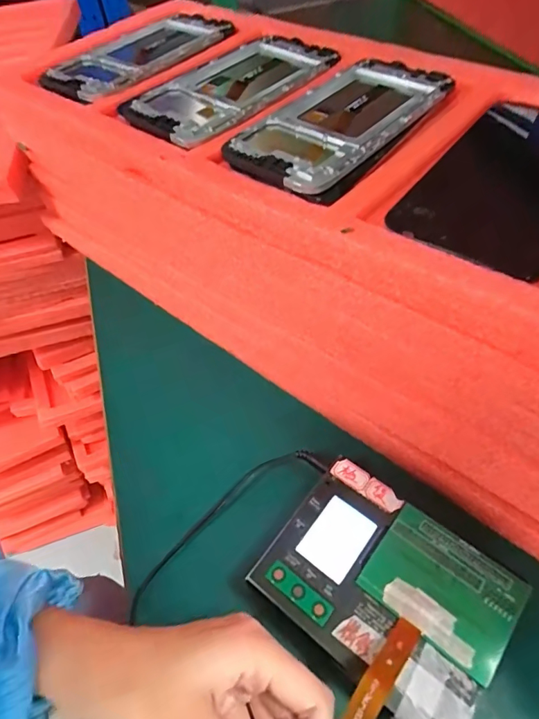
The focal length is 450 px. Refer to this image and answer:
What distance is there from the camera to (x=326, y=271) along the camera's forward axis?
22.7cm

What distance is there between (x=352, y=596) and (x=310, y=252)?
0.19m

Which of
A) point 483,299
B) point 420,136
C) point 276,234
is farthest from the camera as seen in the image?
point 420,136

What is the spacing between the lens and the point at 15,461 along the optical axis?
75.3 centimetres

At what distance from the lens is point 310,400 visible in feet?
1.13

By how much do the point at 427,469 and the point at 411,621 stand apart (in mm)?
96

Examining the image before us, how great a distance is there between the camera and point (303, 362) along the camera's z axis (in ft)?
1.06

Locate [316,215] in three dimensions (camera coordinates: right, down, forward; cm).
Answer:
(2.3, -7.0, 21.7)

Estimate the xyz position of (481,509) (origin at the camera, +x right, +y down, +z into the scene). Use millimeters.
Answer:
(135, 95, 283)

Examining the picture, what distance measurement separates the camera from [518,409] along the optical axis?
0.662ft

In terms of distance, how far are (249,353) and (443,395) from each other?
0.17 metres

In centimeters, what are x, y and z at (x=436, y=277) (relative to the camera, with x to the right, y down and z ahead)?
(6.9, -3.4, 18.4)

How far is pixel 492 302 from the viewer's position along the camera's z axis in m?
0.17

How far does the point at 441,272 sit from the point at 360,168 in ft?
0.32

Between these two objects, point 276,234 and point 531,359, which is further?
point 276,234

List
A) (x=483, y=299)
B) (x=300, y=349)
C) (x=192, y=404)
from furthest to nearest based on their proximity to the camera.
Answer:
(x=192, y=404), (x=300, y=349), (x=483, y=299)

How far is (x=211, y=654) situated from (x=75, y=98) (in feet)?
1.17

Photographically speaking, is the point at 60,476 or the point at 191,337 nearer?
the point at 191,337

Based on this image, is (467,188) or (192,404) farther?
(192,404)

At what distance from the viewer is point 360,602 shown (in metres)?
0.24

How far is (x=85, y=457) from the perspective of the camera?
0.81m

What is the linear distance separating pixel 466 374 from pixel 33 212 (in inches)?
18.22

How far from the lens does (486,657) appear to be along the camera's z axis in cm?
22.2
